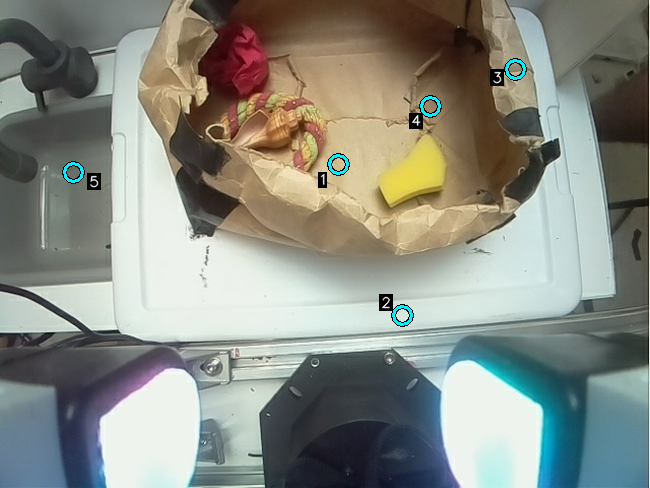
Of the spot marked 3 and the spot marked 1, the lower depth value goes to the spot marked 3.
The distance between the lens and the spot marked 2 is 28 centimetres.
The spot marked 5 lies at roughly 31 centimetres from the camera.
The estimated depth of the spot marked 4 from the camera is 30 centimetres.
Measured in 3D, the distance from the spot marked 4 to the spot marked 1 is 10 centimetres.
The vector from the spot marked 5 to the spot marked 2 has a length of 33 centimetres.
